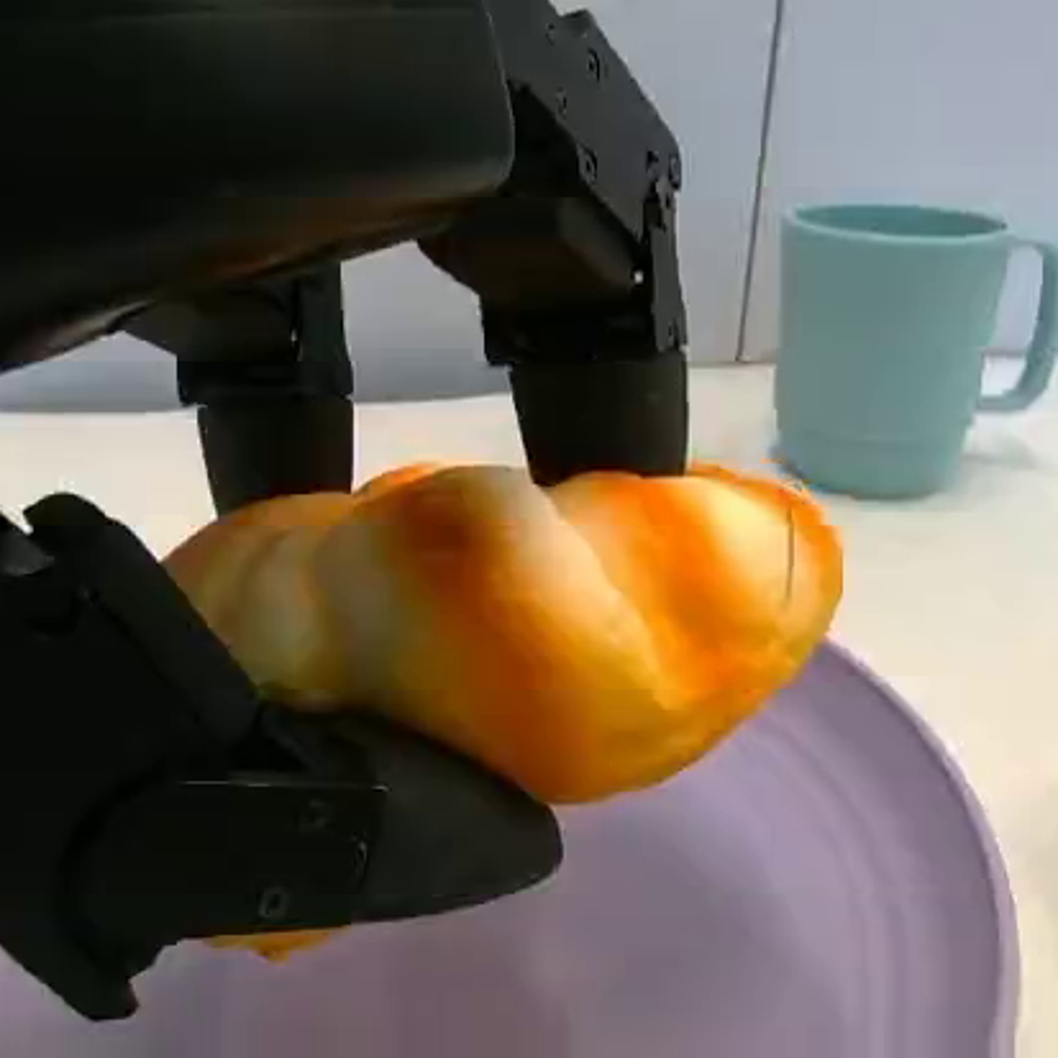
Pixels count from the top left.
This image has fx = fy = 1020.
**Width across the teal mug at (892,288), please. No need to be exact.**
Around 0.10 meters.

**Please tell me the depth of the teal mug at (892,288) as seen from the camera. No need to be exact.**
Around 0.32 meters.

